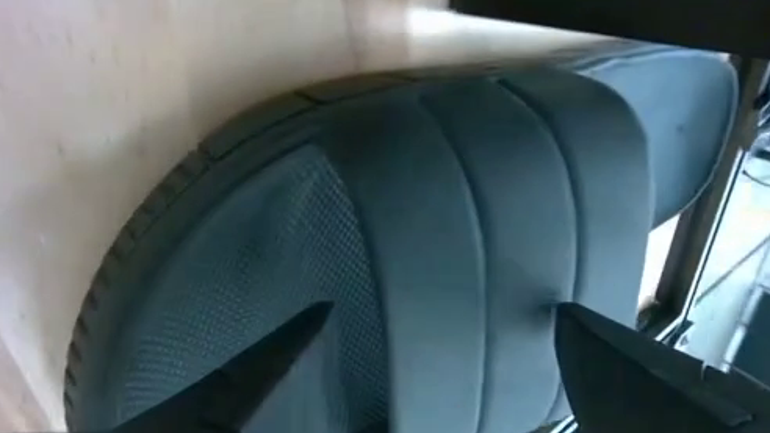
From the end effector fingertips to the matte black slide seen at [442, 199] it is 2.7 centimeters.
